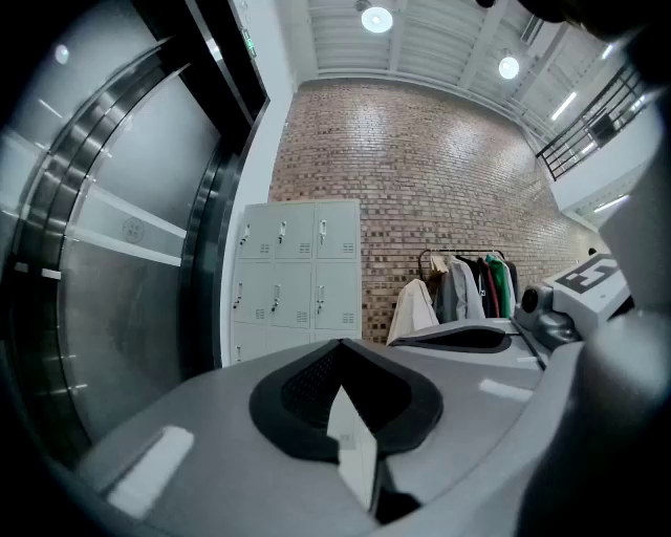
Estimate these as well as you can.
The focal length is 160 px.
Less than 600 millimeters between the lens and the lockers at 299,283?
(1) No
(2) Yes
(1) No

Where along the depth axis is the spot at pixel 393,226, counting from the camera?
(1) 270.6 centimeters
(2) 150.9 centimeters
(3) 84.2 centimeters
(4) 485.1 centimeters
(2) 150.9 centimeters

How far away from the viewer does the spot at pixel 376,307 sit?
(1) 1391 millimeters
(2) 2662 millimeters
(1) 1391 millimeters

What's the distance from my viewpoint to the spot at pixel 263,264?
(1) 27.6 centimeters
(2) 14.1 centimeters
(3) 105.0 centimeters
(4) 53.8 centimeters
(3) 105.0 centimeters

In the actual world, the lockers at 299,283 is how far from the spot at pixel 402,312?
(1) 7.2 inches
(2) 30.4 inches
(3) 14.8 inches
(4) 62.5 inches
(2) 30.4 inches

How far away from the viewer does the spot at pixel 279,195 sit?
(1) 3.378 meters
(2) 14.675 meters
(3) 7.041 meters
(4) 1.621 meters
(4) 1.621 meters

